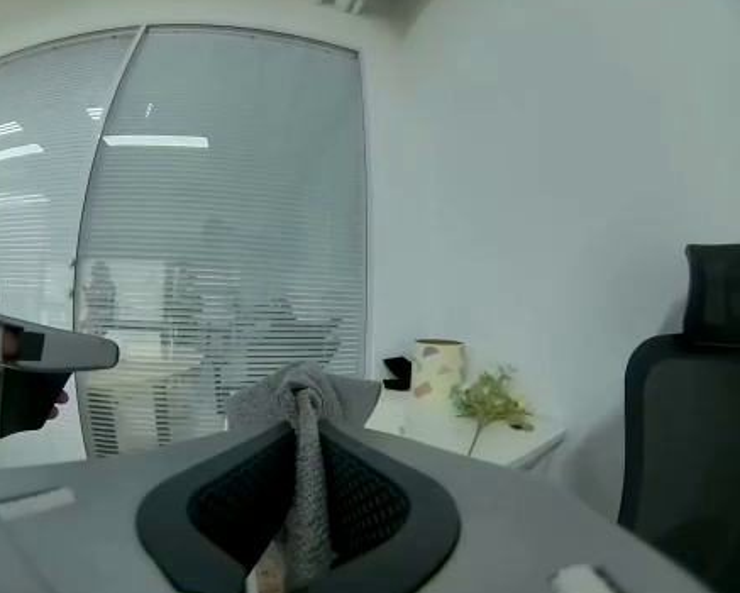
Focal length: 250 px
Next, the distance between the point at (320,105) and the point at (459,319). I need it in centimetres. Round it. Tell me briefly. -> The 3D distance between the point at (320,105) and the point at (459,319) comes to 102 centimetres.
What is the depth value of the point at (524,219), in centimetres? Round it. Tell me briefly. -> The point at (524,219) is at a depth of 69 centimetres.
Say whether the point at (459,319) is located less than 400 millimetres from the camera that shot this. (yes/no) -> no
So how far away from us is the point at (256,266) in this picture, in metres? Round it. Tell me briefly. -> In this image, the depth of the point at (256,266) is roughly 0.81 metres.
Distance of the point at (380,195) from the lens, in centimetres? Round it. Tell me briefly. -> The distance from the camera to the point at (380,195) is 99 centimetres.
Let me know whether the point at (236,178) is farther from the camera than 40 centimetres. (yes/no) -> yes
